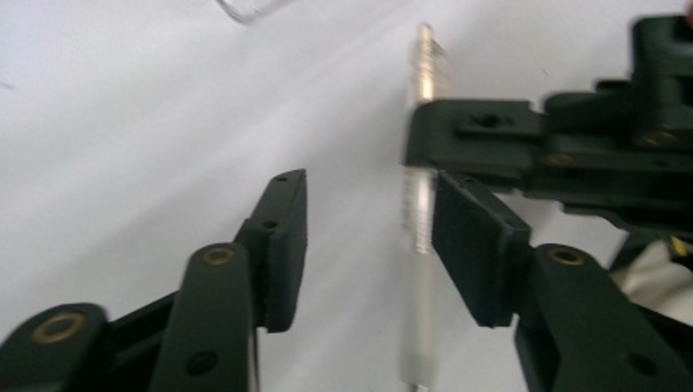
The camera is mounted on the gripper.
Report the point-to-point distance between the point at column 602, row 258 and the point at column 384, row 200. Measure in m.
That's roughly 0.159 m.
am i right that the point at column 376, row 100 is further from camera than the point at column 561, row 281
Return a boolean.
True
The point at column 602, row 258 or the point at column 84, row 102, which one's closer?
The point at column 84, row 102, it seems.
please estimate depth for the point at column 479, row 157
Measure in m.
Its depth is about 0.096 m.
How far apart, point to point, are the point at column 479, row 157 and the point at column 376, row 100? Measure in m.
Close to 0.108 m.
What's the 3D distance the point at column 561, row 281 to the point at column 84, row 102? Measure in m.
It's about 0.177 m.
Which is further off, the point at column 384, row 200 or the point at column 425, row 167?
The point at column 384, row 200, by depth.
